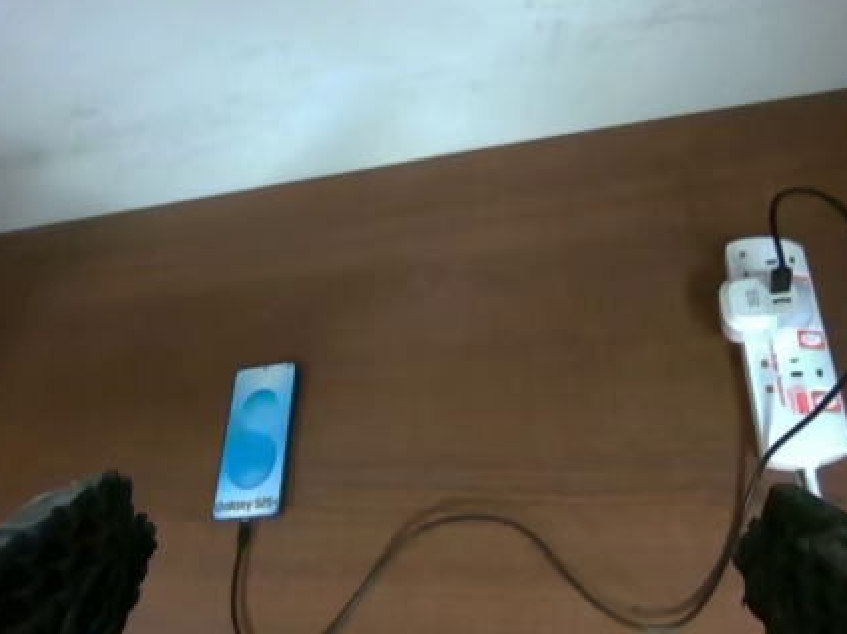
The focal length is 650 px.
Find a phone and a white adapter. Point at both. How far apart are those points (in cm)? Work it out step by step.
Phone: at (257, 436), depth: about 65.7 cm
White adapter: at (773, 326), depth: about 53.4 cm
Offset across the image: about 47.7 cm
Depth offset = 65.7 - 53.4 = 12.3 cm
Distance = sqrt(offset across the image^2 + depth offset^2) = sqrt(47.7^2 + 12.3^2) = 49.3 cm
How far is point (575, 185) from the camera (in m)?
0.733
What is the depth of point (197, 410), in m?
0.705
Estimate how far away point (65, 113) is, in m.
0.773
